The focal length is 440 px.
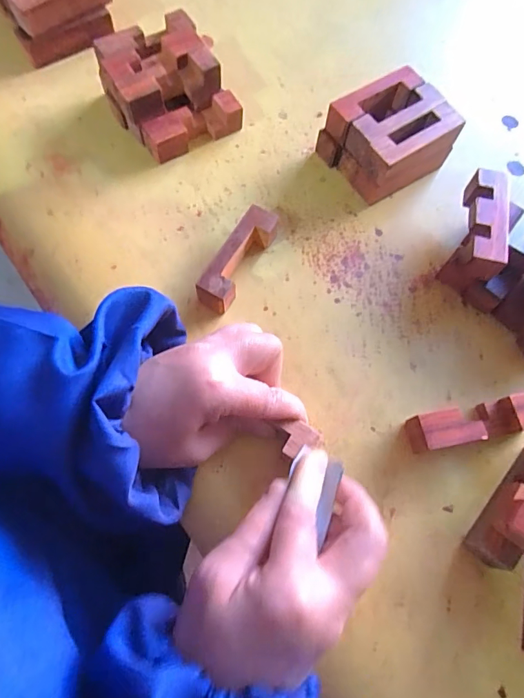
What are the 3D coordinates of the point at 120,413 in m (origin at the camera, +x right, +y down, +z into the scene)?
(-0.070, 0.032, 0.218)

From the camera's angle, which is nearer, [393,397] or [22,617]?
[22,617]

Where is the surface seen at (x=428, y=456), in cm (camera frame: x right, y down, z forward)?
(10.4, 6.7, 27.7)

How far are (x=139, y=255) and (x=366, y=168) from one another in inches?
6.92

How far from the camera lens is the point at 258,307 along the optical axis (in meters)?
0.309

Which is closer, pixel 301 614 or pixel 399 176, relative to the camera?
pixel 301 614

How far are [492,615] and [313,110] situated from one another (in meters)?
0.378

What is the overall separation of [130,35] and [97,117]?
65mm

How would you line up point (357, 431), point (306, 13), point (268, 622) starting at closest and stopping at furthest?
point (268, 622), point (357, 431), point (306, 13)

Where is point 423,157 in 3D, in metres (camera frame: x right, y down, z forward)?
(0.116, -0.139, 0.320)

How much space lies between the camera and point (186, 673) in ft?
0.596

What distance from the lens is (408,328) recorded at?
306mm

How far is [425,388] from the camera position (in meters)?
0.293

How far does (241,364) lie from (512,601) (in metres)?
0.204

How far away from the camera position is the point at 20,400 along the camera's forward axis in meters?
0.210

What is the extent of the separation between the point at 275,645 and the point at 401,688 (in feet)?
0.350

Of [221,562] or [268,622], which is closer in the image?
[268,622]

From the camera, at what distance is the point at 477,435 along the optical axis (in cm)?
26.0

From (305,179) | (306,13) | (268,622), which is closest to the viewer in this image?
(268,622)

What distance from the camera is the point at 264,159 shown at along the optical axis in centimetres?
35.5

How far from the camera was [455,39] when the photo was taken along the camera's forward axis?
45.3 cm

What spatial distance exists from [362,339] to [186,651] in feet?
0.670

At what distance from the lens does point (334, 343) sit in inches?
11.92
